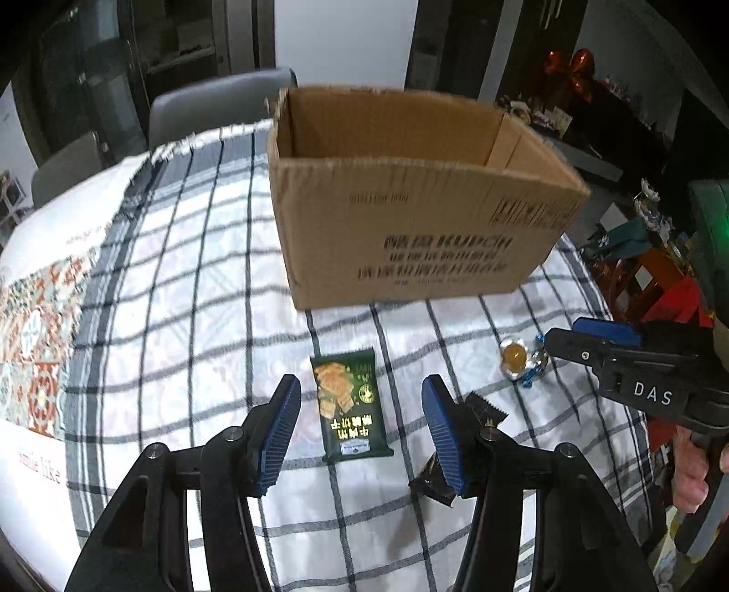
Please determine how far apart the green snack packet @ (349,406) and the checked cloth @ (182,296) are.
0.201 meters or so.

The checked cloth @ (182,296) is how far from the camera?
I'd say 0.247 meters.

Depth estimate for the dark wrapper @ (437,483), please.
It's roughly 0.176 meters from the lens.

At what distance from the camera does point (519,426) appear?
Close to 0.208 meters.

closer to camera: the green snack packet @ (349,406) or point (298,222)?
I'd say point (298,222).

Say the depth of the open cardboard box @ (410,227).
Estimated at 0.169 meters.

Work out how far point (195,119) is from the camera's viewpoint.
It's 0.433 meters away.

